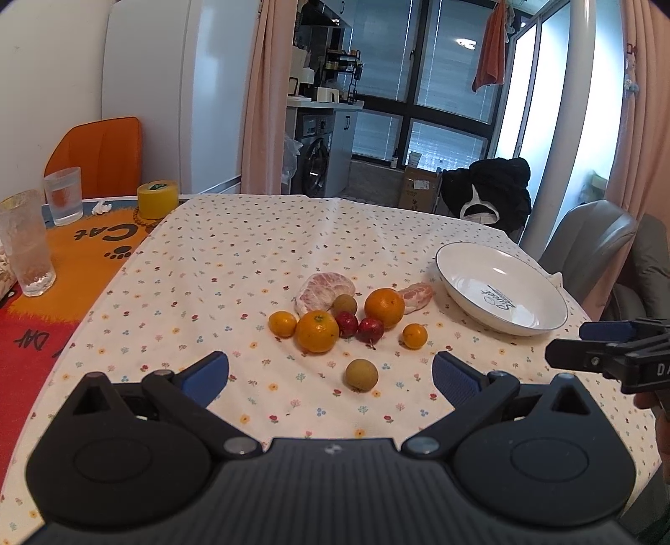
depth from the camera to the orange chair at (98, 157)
82.8 centimeters
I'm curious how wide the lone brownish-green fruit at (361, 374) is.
2.9 centimeters
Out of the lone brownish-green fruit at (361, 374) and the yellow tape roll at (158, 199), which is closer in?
The lone brownish-green fruit
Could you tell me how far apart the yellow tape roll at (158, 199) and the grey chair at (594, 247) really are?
133.2 centimeters
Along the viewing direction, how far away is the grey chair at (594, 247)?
84.9 centimeters
